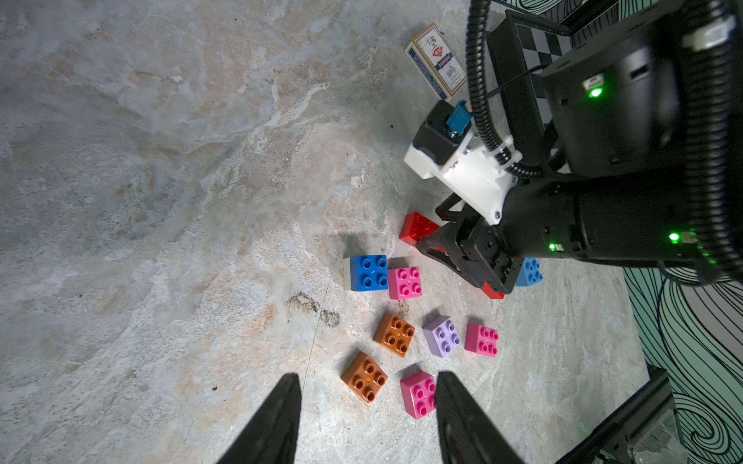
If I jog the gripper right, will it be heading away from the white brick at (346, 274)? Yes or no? yes
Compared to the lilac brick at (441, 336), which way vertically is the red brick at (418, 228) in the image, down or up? up
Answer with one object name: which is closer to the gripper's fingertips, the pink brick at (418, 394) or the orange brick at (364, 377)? the orange brick
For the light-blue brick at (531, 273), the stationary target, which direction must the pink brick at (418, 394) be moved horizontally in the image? right
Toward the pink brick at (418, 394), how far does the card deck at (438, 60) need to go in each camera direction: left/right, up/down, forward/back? 4.9 cm to the left, 39.5 cm down, 10.2 cm back
